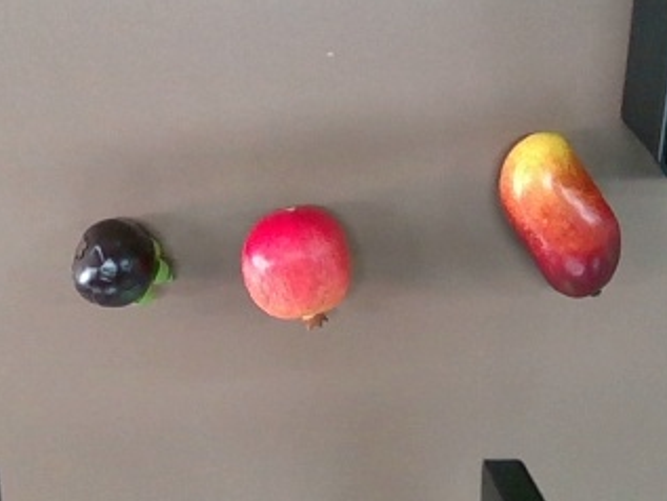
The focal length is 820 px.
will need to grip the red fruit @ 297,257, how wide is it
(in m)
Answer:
0.074 m
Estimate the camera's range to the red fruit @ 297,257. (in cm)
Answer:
54.4 cm
